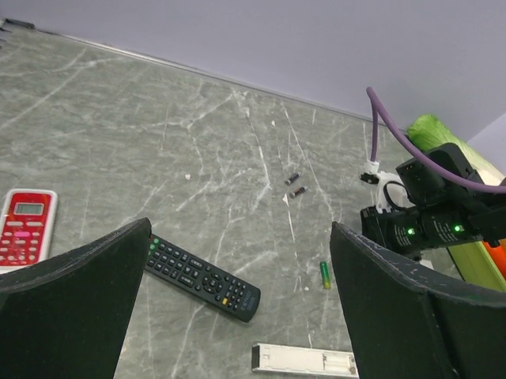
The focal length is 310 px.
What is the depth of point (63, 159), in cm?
44.6
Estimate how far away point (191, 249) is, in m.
0.440
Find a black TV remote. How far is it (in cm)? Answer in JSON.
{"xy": [182, 268], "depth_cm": 40.0}
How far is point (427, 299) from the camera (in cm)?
6.7
